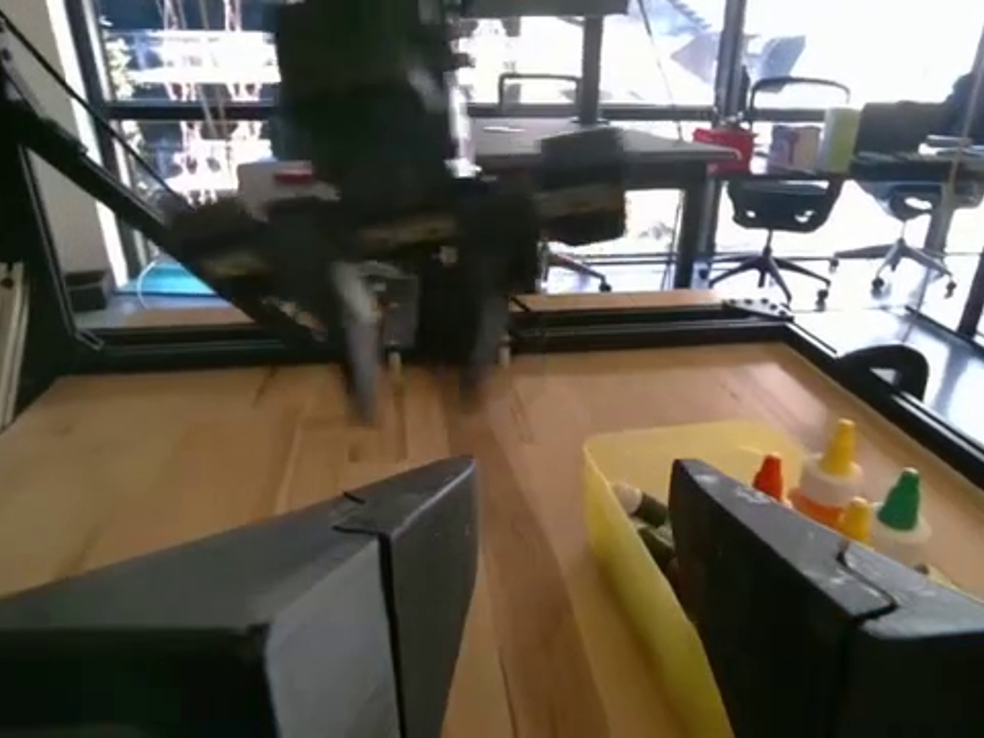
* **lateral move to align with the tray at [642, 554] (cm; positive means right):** 4.7
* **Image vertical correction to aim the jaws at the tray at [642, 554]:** down
